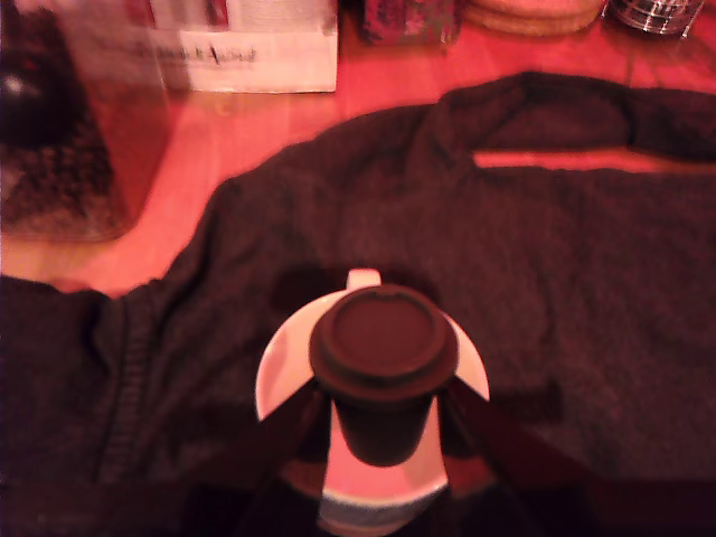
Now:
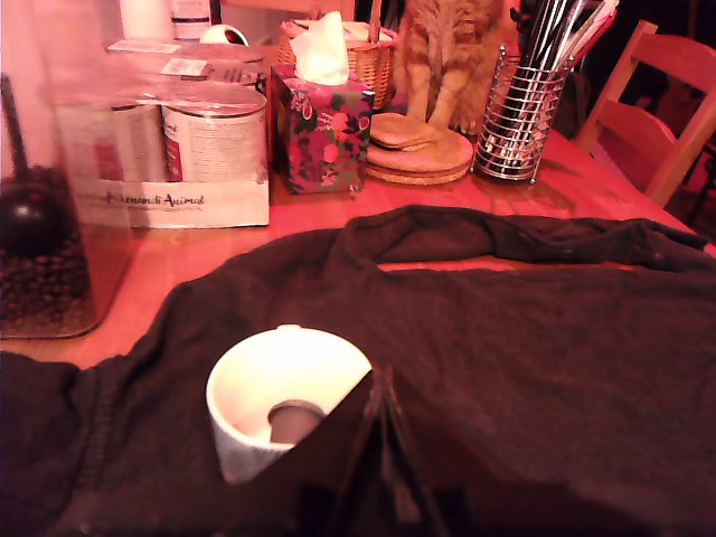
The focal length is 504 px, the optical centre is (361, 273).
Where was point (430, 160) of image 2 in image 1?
[550, 1]
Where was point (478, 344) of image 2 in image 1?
[602, 280]
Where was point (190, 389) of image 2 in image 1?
[241, 327]
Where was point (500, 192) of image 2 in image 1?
[639, 51]
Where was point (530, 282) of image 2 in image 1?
[677, 192]
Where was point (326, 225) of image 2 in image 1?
[409, 94]
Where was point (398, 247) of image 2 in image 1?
[503, 131]
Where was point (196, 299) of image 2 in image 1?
[246, 202]
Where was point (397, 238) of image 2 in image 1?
[502, 120]
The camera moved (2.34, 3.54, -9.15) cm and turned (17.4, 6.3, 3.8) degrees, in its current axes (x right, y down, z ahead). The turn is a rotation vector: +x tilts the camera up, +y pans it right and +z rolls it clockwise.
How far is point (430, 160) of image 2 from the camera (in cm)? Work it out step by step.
Match in image 1: (550, 1)
Lens distortion: small
Corrected for the turn = (550, 1) rotated by (-17.4, -6.3, -3.8) degrees = (462, 172)
Shift in x = 462 - 430 = 32 px
Pixels from centre = 462 - 361 = 101 px
Depth = (focal length * move right - pixels from centre * move ahead) / shift = (504 * 2.34 - 101 * (-9.15)) / 32 = (1179.36 - (-924.15)) / 32 = 2103.51 / 32 = 65.7 cm
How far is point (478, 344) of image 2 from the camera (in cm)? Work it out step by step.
Match in image 1: (602, 280)
Lens distortion: small
Corrected for the turn = (602, 280) rotated by (-17.4, -6.3, -3.8) degrees = (551, 420)
Shift in y = 420 - 344 = 76 px
Pixels from centre = 420 - 273 = 147 px
Depth = (focal length * move down - pixels from centre * move ahead) / shift = (504 * 3.54 - 147 * (-9.15)) / 76 = (1784.16 - (-1345.05)) / 76 = 3129.21 / 76 = 41.2 cm
